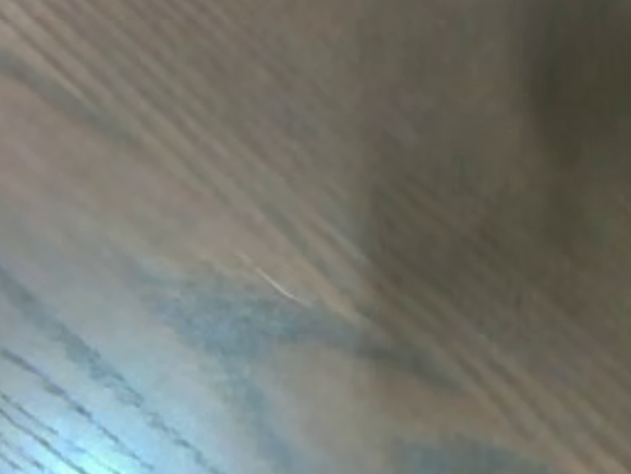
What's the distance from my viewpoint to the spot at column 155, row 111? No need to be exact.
314 mm

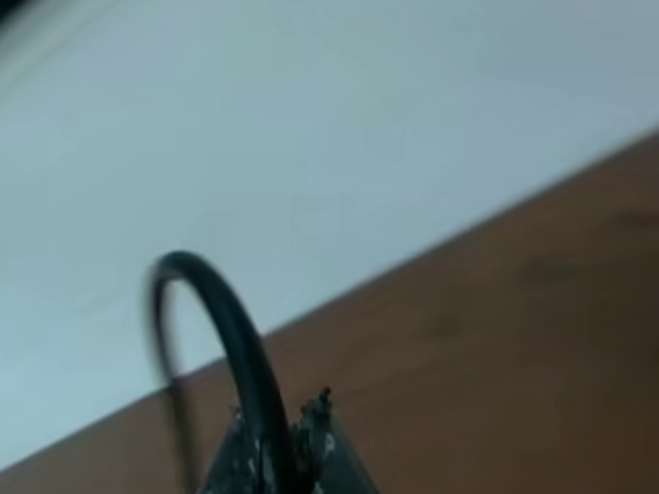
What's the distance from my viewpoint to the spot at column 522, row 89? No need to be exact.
535 mm

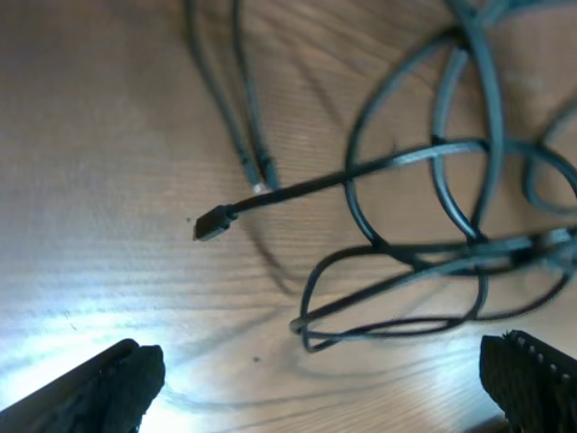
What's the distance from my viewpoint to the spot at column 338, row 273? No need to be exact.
320 mm

